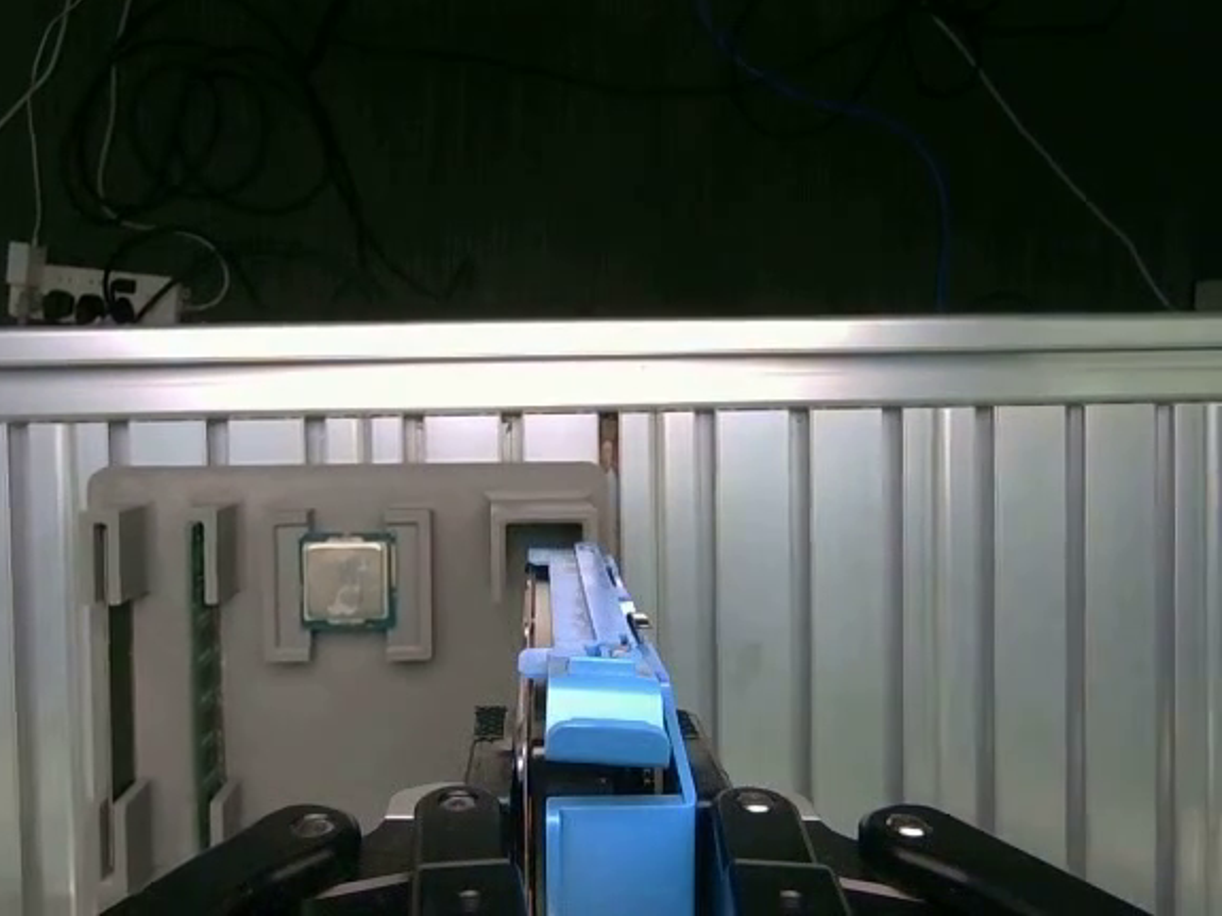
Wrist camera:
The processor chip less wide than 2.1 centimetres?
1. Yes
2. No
2
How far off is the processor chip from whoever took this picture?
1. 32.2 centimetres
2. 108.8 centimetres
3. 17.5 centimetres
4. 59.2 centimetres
1
